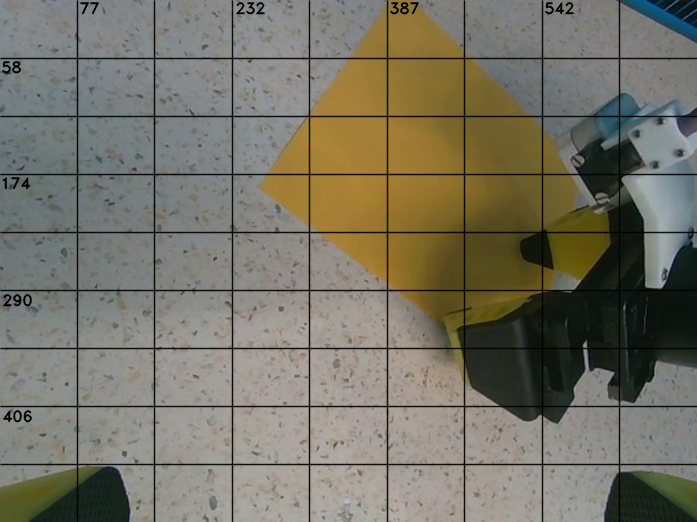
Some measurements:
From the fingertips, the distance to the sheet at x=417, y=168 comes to 0.252 meters.
